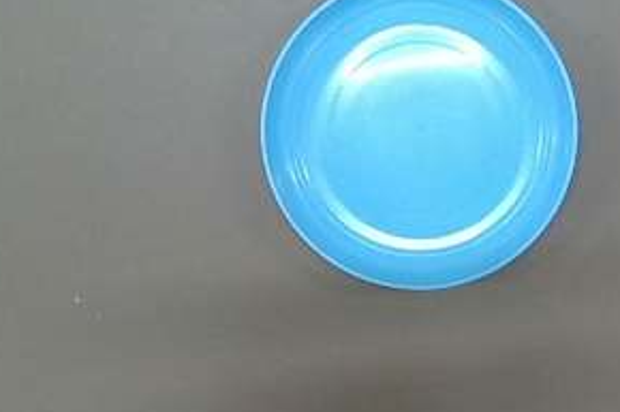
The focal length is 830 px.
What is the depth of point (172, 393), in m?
0.566
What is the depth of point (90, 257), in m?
0.551
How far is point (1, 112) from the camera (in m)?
0.535
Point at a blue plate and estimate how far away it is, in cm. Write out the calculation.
Position in the image: (417, 131)
Opposite edges: (259, 131), (578, 131)
Span in the image = 578 - 259 = 319 px
Real span ≈ 19.9 cm
Distance = focal length * real span / span in the image = 830 * 19.9 / 319 = 51.8 cm
